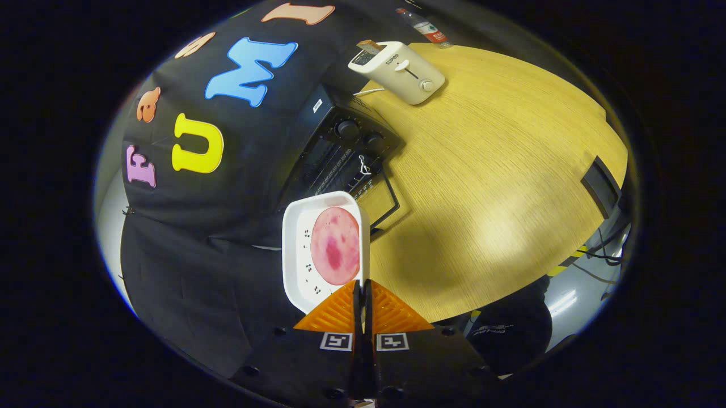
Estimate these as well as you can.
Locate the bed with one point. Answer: I can't find the bed in this picture.
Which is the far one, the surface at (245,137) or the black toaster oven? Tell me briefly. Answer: the surface at (245,137)
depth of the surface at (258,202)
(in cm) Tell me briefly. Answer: Depth: 86.2 centimetres.
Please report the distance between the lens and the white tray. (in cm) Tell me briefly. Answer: Approximately 22.3 centimetres.
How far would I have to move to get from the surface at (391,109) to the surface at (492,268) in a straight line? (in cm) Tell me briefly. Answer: 49.0 centimetres
